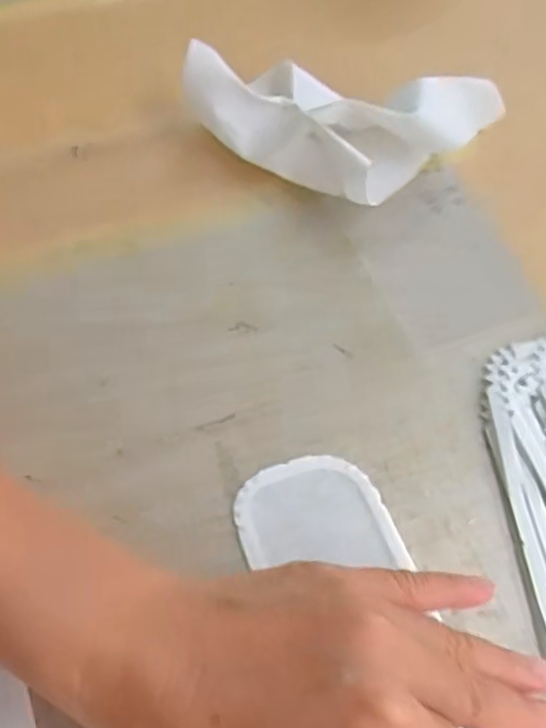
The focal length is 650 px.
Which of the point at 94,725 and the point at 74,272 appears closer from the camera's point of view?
the point at 94,725

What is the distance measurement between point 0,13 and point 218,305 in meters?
0.223

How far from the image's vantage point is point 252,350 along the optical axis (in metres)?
0.314

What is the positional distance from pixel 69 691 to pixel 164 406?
14.0cm

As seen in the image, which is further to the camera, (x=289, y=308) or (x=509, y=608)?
(x=289, y=308)

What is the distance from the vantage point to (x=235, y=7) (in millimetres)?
421

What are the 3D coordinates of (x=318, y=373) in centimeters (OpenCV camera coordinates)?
(2.1, 0.5, 31.5)

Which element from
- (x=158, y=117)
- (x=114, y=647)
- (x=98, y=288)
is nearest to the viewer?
(x=114, y=647)

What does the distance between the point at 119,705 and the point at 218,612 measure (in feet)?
0.130

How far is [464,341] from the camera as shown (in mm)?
332

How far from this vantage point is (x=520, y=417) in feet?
1.026

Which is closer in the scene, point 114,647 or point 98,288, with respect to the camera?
point 114,647

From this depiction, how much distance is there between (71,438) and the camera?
0.923ft

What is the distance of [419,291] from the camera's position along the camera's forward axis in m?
0.340

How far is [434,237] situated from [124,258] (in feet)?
0.529

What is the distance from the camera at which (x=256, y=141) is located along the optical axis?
0.346 meters

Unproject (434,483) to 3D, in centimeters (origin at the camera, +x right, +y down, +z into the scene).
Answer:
(7.3, 5.6, 30.1)

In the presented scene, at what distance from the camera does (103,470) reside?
27.9cm

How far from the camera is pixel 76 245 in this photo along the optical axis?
327 mm

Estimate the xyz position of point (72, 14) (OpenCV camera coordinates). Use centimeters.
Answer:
(-11.9, -20.3, 38.7)

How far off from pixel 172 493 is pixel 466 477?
0.135m

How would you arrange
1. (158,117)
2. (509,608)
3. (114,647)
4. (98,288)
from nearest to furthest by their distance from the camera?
(114,647), (509,608), (98,288), (158,117)

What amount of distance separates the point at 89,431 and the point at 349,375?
0.127 meters
